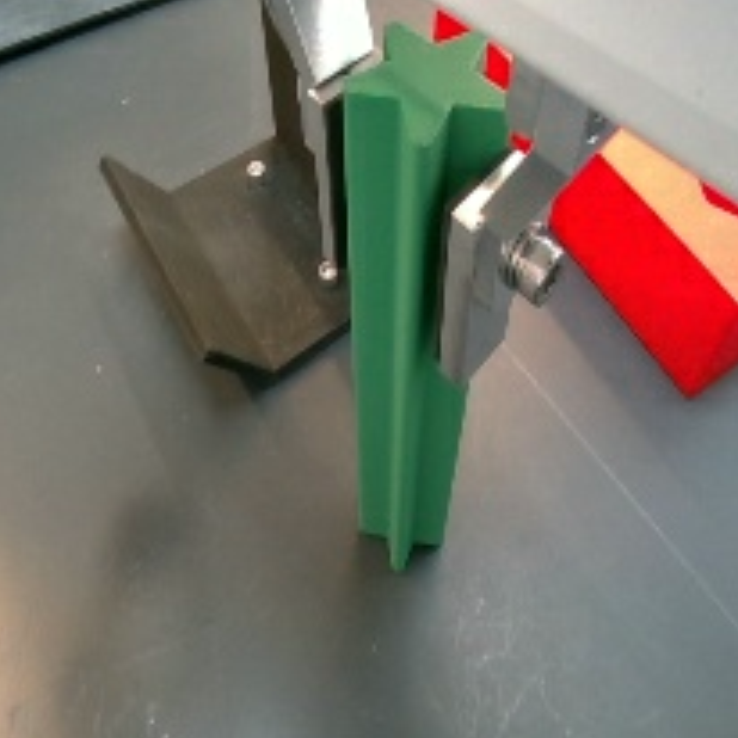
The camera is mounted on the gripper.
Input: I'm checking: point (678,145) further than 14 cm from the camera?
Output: No
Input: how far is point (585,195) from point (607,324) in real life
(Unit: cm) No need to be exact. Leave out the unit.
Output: 5
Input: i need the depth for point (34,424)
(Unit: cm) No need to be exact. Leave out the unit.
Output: 26
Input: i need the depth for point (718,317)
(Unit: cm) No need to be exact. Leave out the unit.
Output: 23
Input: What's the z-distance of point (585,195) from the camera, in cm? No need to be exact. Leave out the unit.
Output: 28
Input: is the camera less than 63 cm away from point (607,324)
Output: Yes
